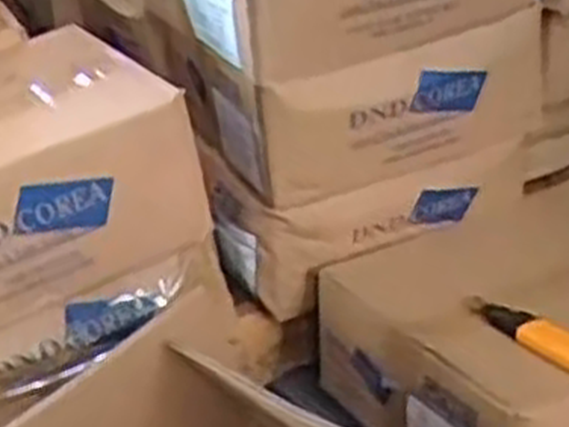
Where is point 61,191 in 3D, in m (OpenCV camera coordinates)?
(-0.187, -0.019, 0.926)

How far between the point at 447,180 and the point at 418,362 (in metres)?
0.250

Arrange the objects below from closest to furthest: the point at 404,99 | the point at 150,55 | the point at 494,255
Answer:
1. the point at 404,99
2. the point at 494,255
3. the point at 150,55

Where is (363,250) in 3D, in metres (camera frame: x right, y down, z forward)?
(0.080, 0.037, 1.114)

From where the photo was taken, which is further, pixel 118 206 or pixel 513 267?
pixel 513 267

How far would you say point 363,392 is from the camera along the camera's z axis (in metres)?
1.060

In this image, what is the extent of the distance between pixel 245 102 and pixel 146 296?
0.207 metres

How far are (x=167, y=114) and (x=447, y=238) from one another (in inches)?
14.46

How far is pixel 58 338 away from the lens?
96.6 cm

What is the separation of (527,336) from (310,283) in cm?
23.4

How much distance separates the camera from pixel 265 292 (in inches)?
43.95

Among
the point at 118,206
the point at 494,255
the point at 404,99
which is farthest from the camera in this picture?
the point at 494,255

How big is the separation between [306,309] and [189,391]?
262 mm

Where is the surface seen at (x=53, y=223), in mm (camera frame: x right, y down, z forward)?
(-194, 8, 931)

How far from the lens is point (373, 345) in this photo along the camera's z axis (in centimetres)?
101.5

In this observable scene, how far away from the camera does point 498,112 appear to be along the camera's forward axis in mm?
1136

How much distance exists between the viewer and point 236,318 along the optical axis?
113.6 centimetres

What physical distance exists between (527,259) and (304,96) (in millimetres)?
366

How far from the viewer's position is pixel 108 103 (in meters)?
1.013

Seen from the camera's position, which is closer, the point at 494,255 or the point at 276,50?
the point at 276,50

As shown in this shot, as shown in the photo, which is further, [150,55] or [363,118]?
[150,55]

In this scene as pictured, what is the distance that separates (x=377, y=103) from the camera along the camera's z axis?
1.058m

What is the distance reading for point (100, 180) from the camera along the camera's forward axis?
37.14 inches
